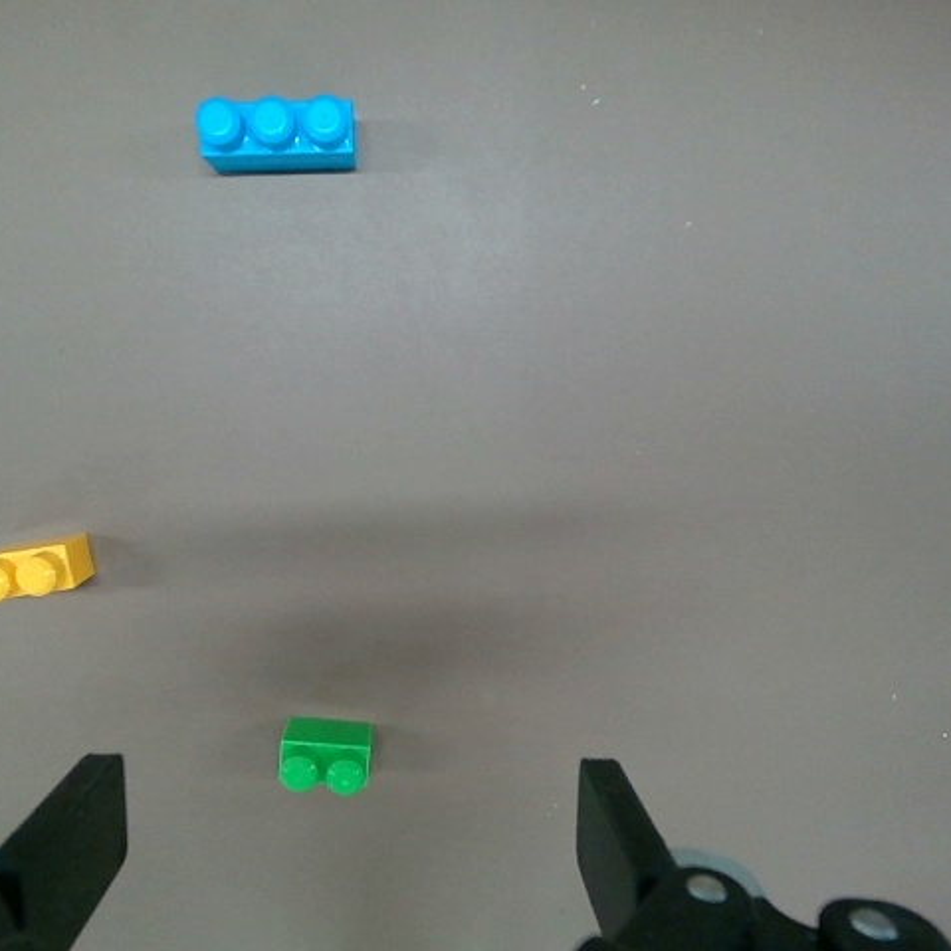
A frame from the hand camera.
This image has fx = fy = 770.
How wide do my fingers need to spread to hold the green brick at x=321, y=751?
4.4 cm
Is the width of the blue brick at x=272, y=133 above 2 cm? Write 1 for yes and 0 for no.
1
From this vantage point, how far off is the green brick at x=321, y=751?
53.3 cm
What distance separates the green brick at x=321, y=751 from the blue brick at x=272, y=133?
40.3 cm
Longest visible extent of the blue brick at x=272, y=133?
9.2 cm
